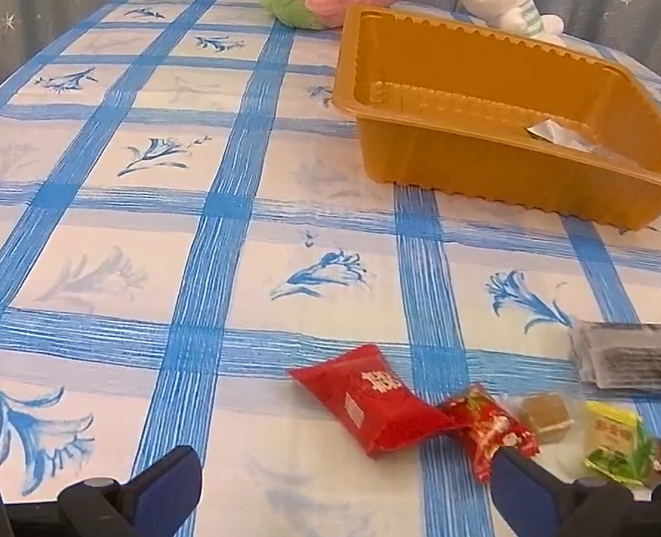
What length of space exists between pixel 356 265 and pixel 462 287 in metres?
0.060

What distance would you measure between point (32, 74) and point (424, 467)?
0.480 meters

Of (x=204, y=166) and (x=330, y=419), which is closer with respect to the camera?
(x=330, y=419)

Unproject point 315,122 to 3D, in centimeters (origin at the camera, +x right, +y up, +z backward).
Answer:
(-1.2, 11.2, -41.3)

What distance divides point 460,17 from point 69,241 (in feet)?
2.013

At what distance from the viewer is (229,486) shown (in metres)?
0.197

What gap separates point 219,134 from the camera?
0.386 meters

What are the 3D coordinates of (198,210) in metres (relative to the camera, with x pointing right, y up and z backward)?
(-0.078, 0.035, -0.320)

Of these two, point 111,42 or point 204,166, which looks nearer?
point 204,166

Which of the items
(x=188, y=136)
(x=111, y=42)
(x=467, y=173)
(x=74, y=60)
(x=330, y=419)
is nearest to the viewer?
(x=330, y=419)

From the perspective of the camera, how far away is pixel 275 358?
0.247 m

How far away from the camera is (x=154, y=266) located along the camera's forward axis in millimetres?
282

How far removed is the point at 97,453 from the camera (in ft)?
0.653

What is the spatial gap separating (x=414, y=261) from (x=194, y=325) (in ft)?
0.417

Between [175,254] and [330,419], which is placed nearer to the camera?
[330,419]

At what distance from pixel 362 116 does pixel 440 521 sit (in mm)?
212

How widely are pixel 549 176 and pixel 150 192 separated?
25.2 cm

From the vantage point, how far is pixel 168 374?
232 mm

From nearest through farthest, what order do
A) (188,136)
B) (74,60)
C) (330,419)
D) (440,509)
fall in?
(440,509)
(330,419)
(188,136)
(74,60)

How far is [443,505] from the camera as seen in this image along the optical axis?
0.658 ft

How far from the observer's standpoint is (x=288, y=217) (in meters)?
0.324

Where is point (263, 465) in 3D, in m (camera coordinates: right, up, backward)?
(-0.027, -0.077, -0.206)

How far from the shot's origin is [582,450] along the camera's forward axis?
0.728 feet
